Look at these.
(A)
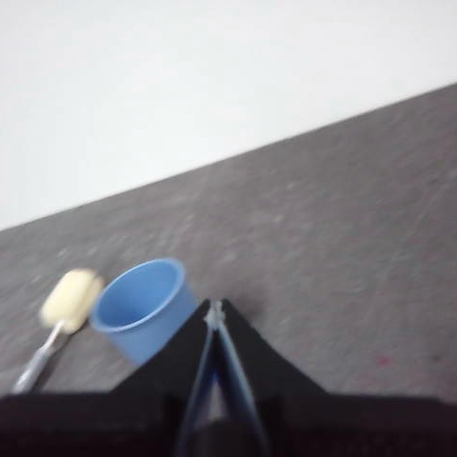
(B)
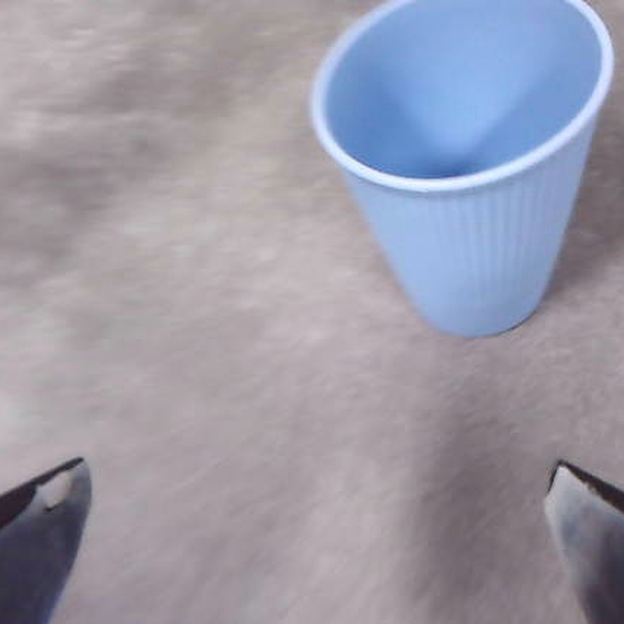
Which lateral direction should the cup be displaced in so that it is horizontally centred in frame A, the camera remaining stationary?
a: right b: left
a
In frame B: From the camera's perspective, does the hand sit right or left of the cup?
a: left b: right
a
